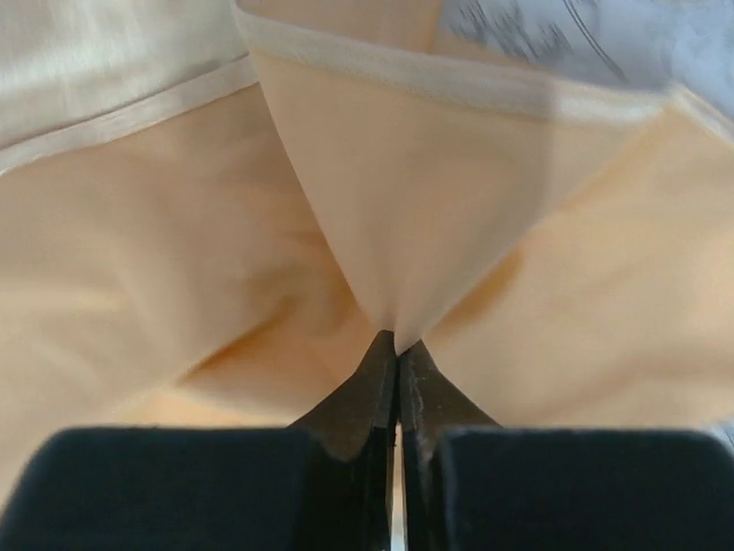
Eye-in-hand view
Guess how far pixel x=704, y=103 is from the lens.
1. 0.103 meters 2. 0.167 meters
2
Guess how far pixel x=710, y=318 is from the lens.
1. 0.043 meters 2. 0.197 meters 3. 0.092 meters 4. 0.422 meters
2
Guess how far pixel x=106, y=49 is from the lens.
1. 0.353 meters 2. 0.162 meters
2
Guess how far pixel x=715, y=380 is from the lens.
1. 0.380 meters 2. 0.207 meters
2
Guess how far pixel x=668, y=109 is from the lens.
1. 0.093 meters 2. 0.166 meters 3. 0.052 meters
2
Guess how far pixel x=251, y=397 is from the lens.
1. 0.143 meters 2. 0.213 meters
2
